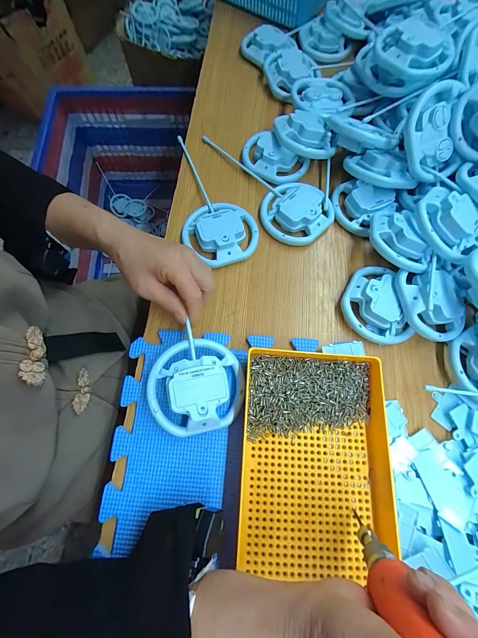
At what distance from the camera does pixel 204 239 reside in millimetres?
343

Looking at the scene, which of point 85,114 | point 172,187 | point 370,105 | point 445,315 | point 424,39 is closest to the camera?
point 445,315

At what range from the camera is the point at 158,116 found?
1045 millimetres

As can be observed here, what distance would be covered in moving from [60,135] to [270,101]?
1.09m

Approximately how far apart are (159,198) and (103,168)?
279 millimetres

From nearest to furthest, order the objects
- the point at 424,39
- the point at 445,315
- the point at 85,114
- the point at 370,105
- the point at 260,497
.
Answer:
the point at 260,497
the point at 445,315
the point at 424,39
the point at 370,105
the point at 85,114

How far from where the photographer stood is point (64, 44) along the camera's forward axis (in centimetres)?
124.1

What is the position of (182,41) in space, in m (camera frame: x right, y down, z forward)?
(-0.238, -1.165, 1.093)

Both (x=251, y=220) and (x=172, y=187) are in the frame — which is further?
(x=172, y=187)

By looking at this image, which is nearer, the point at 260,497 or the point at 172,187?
the point at 260,497

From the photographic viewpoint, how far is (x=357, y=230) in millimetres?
379

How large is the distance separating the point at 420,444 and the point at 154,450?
0.30 meters

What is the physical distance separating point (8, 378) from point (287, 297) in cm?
29.4

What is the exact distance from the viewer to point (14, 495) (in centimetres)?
21.4

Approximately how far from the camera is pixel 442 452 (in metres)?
0.29

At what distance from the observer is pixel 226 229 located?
0.34 m

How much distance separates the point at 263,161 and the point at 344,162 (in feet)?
0.39

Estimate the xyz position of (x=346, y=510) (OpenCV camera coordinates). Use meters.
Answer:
(0.109, 0.194, 0.264)

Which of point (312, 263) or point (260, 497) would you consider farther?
point (312, 263)

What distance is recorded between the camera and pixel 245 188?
415 millimetres

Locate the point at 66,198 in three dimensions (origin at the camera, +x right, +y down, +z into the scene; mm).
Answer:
(-194, -136, 294)

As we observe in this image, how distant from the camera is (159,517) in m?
0.24

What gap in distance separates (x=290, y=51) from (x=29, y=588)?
0.79 m
